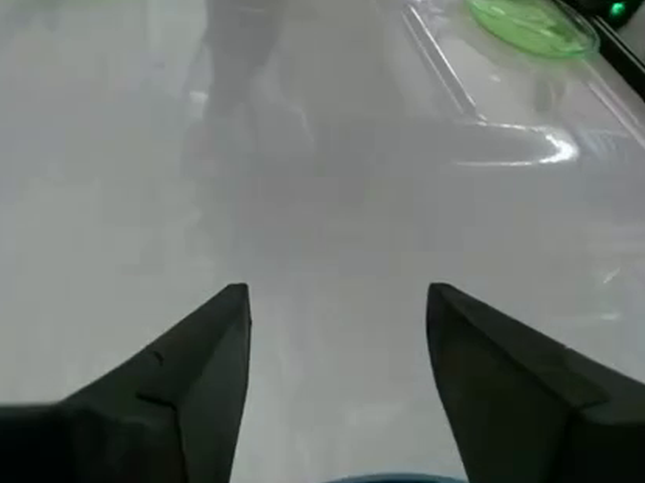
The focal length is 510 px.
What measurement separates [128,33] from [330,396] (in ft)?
0.965

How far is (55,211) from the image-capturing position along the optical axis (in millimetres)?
243

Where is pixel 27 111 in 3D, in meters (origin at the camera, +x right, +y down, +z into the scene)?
(-0.172, -0.076, 0.281)

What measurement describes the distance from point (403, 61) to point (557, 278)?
22.8 centimetres

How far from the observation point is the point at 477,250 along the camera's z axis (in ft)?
1.034

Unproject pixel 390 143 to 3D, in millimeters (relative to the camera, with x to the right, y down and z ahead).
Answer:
(47, -69, 359)

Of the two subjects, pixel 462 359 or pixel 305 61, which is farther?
pixel 305 61

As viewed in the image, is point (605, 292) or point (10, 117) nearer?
point (10, 117)

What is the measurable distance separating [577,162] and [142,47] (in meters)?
0.344

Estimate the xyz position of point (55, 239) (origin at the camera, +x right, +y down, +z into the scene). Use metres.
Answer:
(-0.129, -0.001, 0.234)

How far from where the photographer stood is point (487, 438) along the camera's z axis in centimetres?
8.3

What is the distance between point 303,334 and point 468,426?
0.157 m

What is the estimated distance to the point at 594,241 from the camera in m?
0.354

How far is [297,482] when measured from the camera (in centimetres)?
19.9

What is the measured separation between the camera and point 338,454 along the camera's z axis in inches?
8.31

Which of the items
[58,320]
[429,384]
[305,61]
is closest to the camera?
[58,320]

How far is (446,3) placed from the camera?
549mm

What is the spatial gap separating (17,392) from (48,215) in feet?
0.299

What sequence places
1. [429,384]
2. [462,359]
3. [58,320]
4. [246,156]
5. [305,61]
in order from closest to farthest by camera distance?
[462,359], [58,320], [429,384], [246,156], [305,61]

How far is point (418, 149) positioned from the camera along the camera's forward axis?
0.364 meters

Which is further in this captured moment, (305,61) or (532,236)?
(305,61)

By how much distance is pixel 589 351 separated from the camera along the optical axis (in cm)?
28.9

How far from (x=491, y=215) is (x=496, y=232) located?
0.014m
